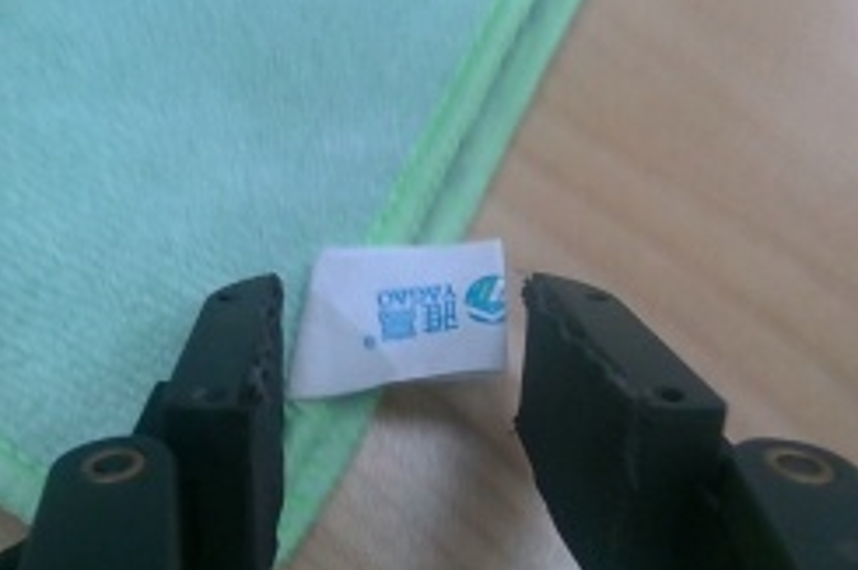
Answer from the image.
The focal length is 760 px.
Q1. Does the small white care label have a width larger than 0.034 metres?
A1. No

